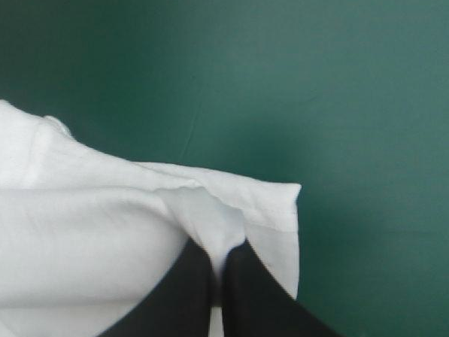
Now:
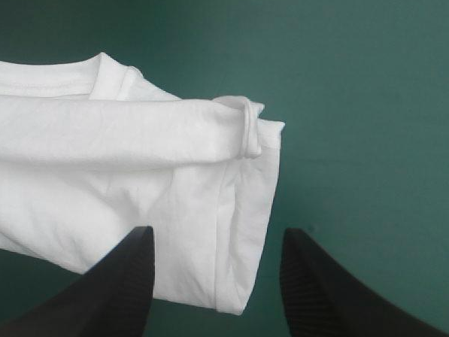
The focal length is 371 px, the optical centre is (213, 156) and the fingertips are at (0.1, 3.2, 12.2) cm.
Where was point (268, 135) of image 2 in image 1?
[275, 209]
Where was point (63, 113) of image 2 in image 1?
out of view
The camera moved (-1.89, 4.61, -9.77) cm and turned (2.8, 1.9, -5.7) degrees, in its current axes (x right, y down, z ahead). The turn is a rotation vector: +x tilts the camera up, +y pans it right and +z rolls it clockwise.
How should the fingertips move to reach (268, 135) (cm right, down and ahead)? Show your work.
In image 1: (275, 209)
Lens distortion: small
Corrected for the turn = (275, 209) rotated by (-2.8, -1.9, 5.7) degrees = (256, 233)
Disparity in y = 233 - 135 = 98 px
Pixels from centre = 233 - 156 = 77 px
Depth = (focal length * move down - pixels from centre * move ahead) / disparity = (371 * 4.61 - 77 * (-9.77)) / 98 = (1710.31 - (-752.29)) / 98 = 2462.6 / 98 = 25.1 cm
Right of the camera = (x - centre x) * depth / focal length = (268 - 213) * 25.1 / 371 = 3.7 cm
Down from the camera = (y - centre y) * depth / focal length = (135 - 156) * 25.1 / 371 = -1.4 cm
From the fingertips = (right, down, depth) - fingertips = (3.7, -1.4, 25.1) - (0.1, 3.2, 12.2) = (3.6, -4.6, 12.9) cm
Would closing now pinch that exact spot? no
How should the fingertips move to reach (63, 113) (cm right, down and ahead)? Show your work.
In image 1: out of view, so can't triangulate
Depth by eye ~ 24.9 cm
Right of the camera = (x - centre x) * depth / focal length = (63 - 213) * 24.9 / 371 = -10.1 cm
Down from the camera = (y - centre y) * depth / focal length = (113 - 156) * 24.9 / 371 = -2.9 cm
From the fingertips = (right, down, depth) - fingertips = (-10.1, -2.9, 24.9) - (0.1, 3.2, 12.2) = (-10.2, -6.1, 12.7) cm
Would closing now pinch that exact spot? no
